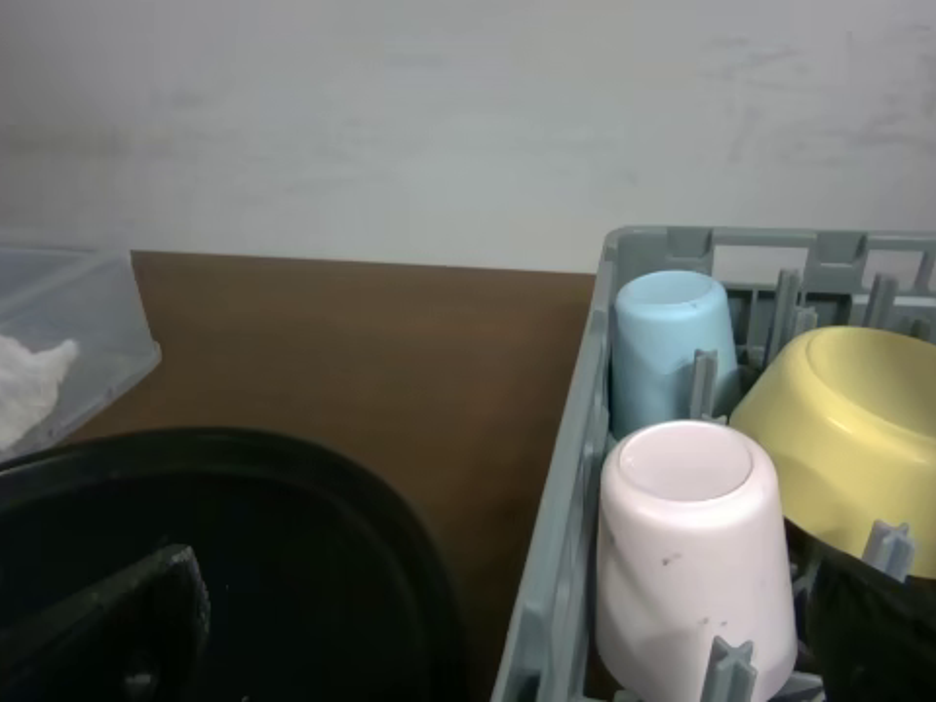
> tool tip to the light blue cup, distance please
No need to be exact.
About 24 centimetres.
